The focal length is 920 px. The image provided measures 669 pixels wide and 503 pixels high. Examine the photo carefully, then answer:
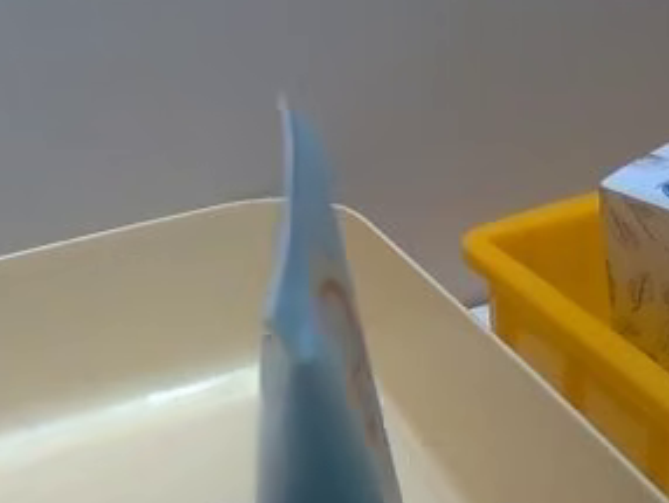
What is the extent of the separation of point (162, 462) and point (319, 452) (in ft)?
0.798

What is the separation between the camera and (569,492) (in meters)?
0.236

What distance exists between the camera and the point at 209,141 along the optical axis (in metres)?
0.386

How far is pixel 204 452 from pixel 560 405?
177 millimetres

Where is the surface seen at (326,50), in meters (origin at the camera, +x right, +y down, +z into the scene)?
(-0.003, -0.081, 0.388)

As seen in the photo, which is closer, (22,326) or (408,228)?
(22,326)

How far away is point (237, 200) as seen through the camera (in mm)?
398

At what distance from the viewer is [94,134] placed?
0.370 meters

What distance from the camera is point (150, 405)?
393mm

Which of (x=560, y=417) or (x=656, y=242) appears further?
(x=656, y=242)

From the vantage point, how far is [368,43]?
39.2 cm

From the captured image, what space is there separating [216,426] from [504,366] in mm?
157

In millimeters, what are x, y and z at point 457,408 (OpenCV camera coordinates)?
(41, 52, 301)

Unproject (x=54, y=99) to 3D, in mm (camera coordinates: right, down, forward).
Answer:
(-106, -57, 361)

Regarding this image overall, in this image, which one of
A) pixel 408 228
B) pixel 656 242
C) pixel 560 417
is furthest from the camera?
pixel 408 228

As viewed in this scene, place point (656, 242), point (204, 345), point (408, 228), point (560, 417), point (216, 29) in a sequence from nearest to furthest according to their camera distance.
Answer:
point (560, 417), point (656, 242), point (216, 29), point (204, 345), point (408, 228)

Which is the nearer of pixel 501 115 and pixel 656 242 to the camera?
pixel 656 242

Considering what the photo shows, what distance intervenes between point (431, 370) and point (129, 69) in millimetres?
165

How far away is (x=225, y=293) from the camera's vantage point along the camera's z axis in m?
0.398

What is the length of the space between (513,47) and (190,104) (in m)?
0.143

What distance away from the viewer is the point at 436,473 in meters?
0.324

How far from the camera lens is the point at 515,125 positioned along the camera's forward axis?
1.406ft

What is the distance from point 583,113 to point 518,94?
0.037 m
